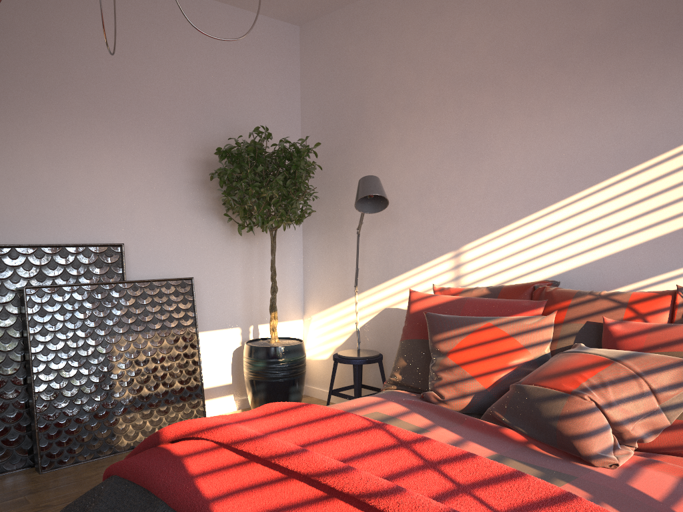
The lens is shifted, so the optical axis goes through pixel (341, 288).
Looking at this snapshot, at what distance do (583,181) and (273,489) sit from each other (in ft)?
7.43

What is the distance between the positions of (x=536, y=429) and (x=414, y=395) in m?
0.74

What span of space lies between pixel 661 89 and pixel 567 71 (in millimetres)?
492

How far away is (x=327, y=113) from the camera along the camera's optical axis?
14.5 feet

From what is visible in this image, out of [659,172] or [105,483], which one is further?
[659,172]

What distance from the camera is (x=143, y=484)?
189cm

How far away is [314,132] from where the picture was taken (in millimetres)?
4542

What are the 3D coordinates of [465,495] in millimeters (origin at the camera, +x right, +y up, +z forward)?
(323, -539, 1542)

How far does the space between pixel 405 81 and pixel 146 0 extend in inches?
68.0

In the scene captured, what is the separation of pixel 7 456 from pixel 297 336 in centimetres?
218

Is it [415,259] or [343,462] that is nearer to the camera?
[343,462]

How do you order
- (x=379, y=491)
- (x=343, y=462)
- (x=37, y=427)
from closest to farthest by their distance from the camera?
(x=379, y=491) → (x=343, y=462) → (x=37, y=427)

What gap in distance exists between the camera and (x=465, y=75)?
3.51 meters

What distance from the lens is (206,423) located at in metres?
2.02

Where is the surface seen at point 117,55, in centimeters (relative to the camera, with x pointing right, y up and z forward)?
(-138, 144, 365)

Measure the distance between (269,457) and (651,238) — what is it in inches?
83.9

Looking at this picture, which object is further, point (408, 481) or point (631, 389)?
point (631, 389)

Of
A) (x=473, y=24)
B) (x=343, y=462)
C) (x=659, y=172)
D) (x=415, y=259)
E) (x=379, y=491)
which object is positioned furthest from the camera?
(x=415, y=259)

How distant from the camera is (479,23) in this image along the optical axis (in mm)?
3421

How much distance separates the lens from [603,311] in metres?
2.65

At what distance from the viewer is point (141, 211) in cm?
381

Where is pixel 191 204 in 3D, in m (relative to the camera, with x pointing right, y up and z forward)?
(-1.03, 0.58, 4.05)

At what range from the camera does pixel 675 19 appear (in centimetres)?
268
